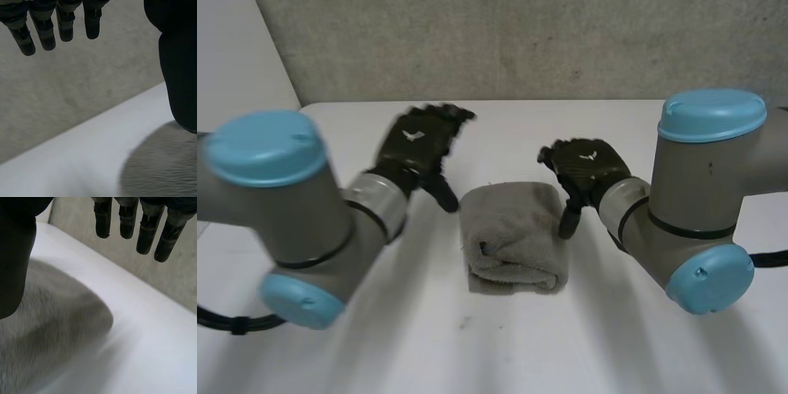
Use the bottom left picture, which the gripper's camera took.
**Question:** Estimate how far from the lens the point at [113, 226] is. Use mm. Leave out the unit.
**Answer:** 675

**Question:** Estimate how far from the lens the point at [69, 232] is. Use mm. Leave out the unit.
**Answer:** 808

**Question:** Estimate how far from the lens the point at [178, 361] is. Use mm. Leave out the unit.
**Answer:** 307

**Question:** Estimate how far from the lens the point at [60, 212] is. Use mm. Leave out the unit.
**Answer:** 820

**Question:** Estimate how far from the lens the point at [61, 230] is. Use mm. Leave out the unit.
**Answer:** 834

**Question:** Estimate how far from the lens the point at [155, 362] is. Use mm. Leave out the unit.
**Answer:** 277

